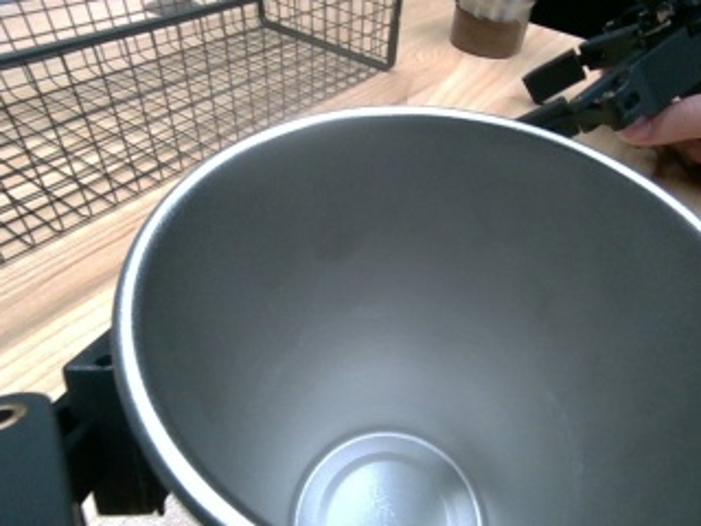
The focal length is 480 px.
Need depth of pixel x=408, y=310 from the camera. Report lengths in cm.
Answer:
Approximately 11.3 centimetres.
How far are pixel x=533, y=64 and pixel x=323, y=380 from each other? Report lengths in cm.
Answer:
Approximately 39.6 centimetres.
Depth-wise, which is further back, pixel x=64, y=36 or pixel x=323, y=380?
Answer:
Pixel x=64, y=36.
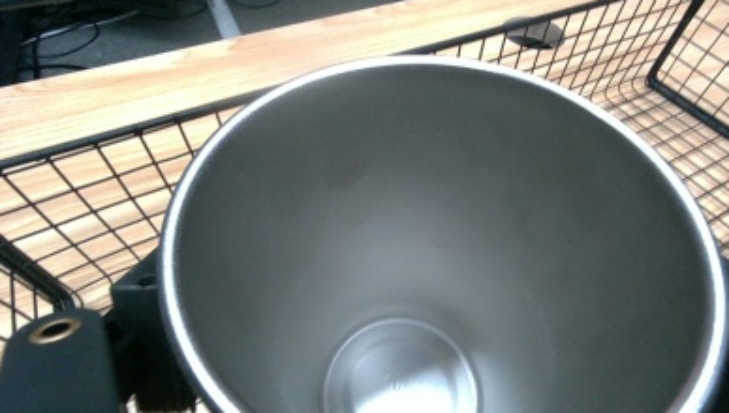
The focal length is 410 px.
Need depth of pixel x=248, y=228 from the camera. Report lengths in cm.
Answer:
Approximately 8.0 centimetres.
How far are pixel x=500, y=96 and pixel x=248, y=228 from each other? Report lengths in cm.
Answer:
Approximately 5.8 centimetres.
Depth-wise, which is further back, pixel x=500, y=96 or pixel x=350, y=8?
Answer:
Pixel x=350, y=8.
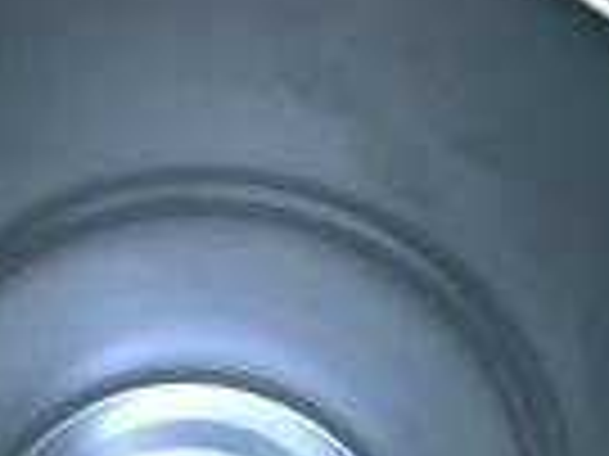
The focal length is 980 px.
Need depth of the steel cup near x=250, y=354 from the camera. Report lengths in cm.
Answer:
Approximately 12.4 centimetres.
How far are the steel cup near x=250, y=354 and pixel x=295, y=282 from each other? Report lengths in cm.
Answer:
Approximately 1.3 centimetres.
